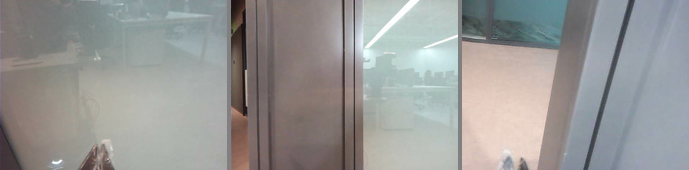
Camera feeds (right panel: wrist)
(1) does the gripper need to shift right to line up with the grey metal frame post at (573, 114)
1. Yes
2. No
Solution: 1
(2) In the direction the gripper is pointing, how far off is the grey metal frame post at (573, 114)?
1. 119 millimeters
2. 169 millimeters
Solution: 1
